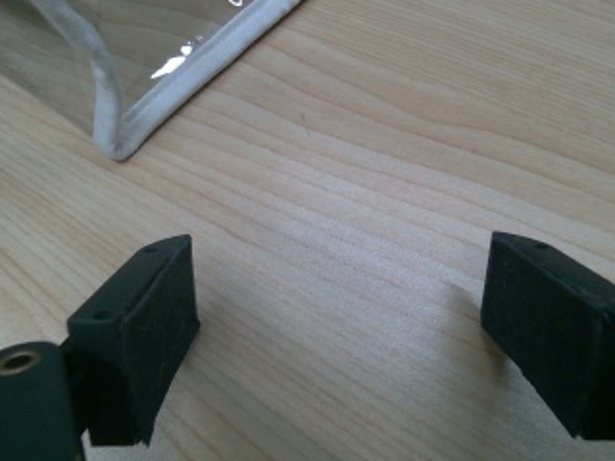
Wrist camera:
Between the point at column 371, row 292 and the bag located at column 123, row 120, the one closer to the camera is the point at column 371, row 292.
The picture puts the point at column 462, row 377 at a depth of 9.8 centimeters.
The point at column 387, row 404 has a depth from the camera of 9.5 centimeters.
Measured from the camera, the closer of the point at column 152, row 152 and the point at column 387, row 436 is the point at column 387, row 436.
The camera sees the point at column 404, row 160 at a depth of 13.0 centimeters.
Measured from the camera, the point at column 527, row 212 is 12.1 centimeters away.
